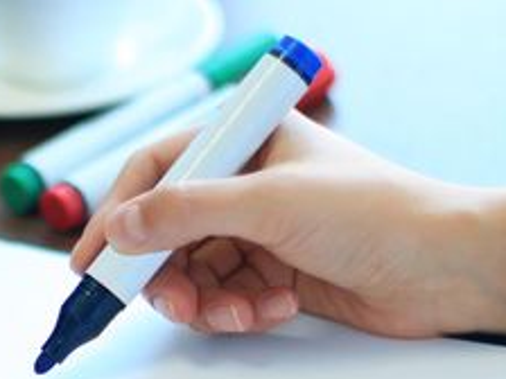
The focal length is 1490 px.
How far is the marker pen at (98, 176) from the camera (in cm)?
66.5
